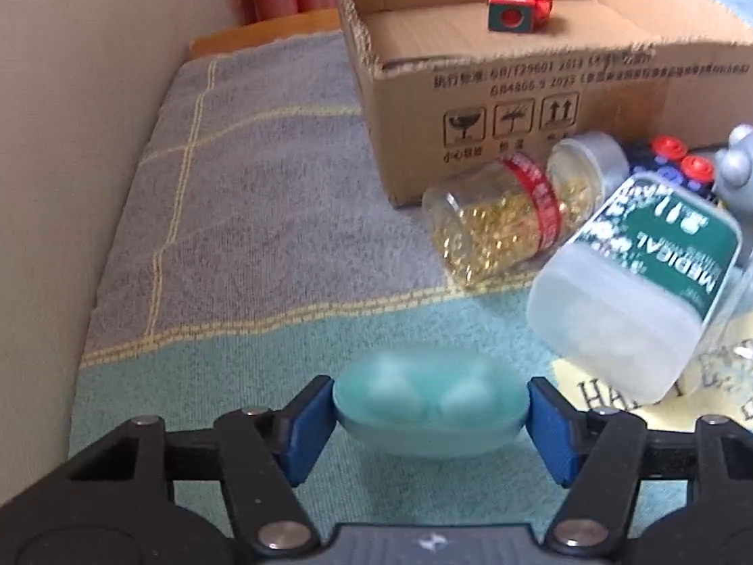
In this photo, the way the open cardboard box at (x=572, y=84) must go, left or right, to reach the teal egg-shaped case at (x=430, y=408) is left.
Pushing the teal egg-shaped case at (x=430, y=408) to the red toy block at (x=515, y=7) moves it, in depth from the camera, farther
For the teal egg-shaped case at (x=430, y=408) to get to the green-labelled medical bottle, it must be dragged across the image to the right.
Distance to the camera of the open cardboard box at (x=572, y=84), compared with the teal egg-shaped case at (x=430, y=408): farther.
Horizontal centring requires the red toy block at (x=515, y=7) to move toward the left.
